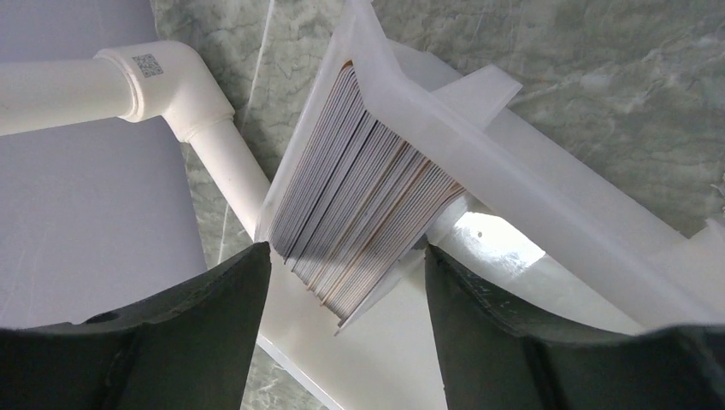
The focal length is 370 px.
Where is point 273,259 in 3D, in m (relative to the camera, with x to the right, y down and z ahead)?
(-0.037, 0.022, 0.153)

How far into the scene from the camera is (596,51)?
0.12 meters

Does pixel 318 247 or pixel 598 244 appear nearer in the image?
pixel 598 244

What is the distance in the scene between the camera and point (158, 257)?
27.0 centimetres

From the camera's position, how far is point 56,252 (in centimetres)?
21.0

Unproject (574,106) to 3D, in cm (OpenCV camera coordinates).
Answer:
(7.6, -3.6, 13.2)

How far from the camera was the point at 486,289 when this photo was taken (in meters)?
0.10

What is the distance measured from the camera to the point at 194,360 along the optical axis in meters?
0.08

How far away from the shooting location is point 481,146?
0.253 feet

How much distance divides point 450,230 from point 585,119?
0.234 feet

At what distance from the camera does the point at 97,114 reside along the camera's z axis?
0.16 meters

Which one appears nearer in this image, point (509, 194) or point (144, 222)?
point (509, 194)

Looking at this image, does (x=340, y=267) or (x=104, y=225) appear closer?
(x=340, y=267)

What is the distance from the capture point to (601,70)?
12.4 centimetres

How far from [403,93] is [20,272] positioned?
233 millimetres

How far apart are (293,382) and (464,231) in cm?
21.9

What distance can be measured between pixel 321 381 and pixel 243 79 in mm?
155
